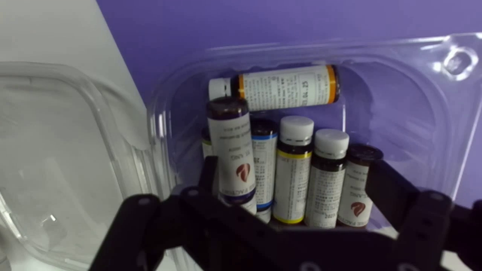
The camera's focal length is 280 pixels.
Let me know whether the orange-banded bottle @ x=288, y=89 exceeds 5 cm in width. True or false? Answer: False.
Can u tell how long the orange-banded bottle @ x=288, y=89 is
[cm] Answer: Maybe 7.5 cm.
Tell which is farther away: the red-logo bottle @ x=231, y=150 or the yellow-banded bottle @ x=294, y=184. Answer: That would be the yellow-banded bottle.
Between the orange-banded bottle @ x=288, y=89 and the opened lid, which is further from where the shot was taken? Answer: Looks like the opened lid.
